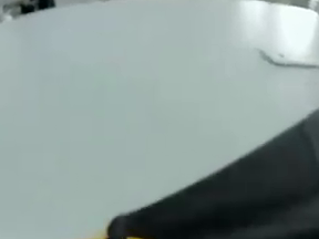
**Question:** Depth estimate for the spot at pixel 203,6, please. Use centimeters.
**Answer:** 62.4 centimeters

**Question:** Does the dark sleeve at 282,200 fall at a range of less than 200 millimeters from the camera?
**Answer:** yes

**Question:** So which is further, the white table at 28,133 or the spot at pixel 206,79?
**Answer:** the spot at pixel 206,79

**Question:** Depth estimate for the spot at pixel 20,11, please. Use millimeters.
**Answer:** 2038 millimeters

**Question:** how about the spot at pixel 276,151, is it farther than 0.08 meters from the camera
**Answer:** yes

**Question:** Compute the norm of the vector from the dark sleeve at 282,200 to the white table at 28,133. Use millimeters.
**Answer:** 216 millimeters

